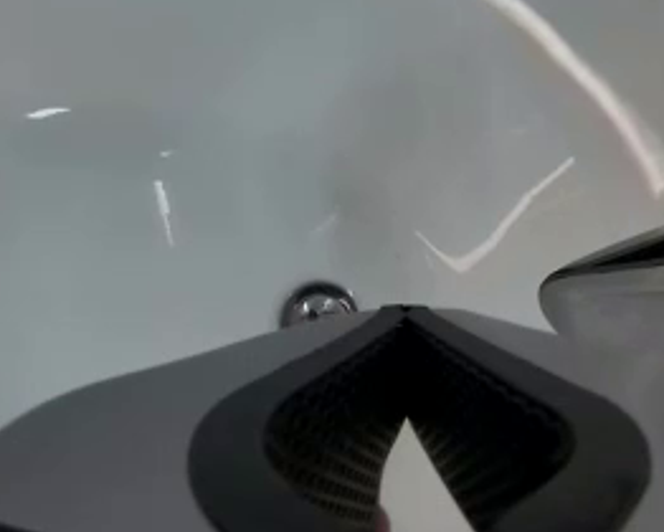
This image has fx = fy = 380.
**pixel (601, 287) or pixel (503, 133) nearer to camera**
Pixel (601, 287)

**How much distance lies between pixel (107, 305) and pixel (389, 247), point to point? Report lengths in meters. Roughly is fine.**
~0.22 m

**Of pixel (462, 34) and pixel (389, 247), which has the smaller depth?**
Pixel (462, 34)

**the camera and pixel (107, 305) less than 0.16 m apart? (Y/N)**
N

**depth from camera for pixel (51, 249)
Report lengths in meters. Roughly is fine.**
~0.24 m

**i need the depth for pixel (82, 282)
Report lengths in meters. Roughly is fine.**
~0.25 m

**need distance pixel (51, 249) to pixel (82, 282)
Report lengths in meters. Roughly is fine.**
~0.03 m

